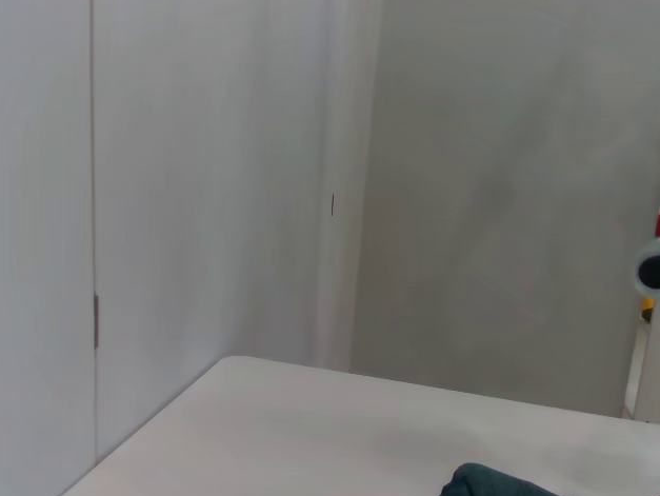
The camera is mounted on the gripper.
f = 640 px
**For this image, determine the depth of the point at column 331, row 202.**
I'd estimate 123.0 cm.

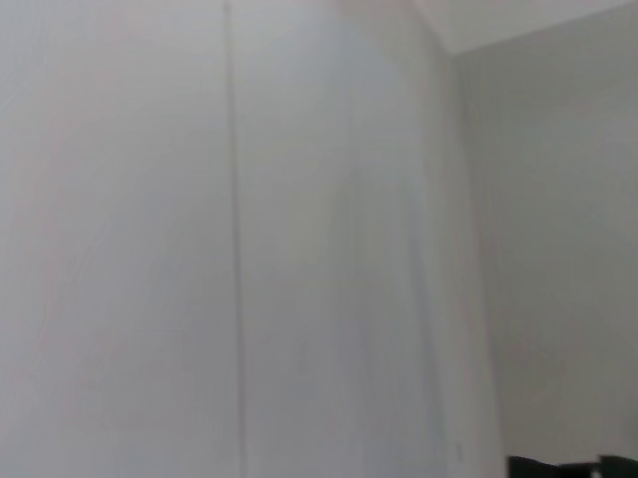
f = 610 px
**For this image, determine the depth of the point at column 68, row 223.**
I'd estimate 52.8 cm.

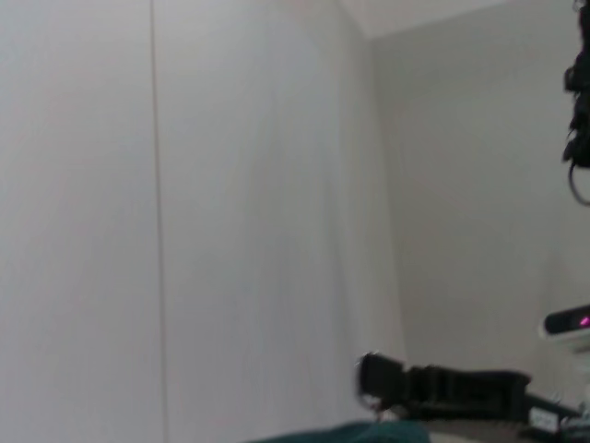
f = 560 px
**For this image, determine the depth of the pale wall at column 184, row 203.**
I'd estimate 74.6 cm.

